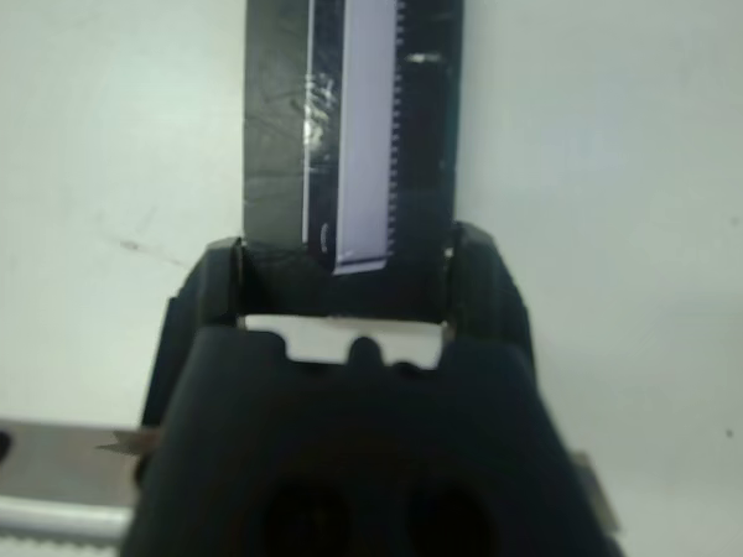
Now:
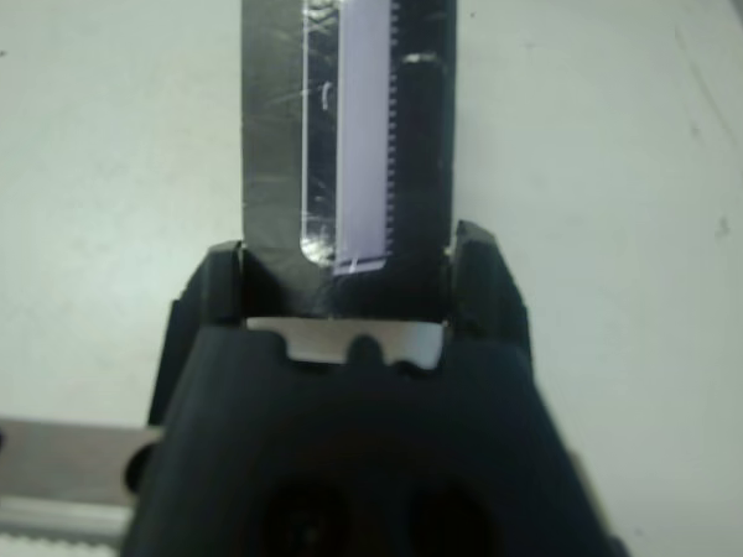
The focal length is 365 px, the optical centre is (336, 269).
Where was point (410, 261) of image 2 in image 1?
moved
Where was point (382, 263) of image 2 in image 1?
moved
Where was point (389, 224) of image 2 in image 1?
moved
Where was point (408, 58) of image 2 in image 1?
moved
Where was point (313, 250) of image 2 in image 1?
moved
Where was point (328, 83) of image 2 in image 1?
moved
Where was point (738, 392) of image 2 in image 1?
out of view
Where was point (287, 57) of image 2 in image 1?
moved
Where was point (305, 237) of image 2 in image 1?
moved
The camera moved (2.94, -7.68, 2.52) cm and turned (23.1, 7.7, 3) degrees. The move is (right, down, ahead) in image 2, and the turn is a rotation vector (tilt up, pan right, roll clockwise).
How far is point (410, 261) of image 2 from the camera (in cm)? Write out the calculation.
In image 1: it moved, so can't triangulate
Estimated depth ≈ 9.5 cm
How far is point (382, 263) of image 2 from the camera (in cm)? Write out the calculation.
In image 1: it moved, so can't triangulate
Estimated depth ≈ 9.6 cm
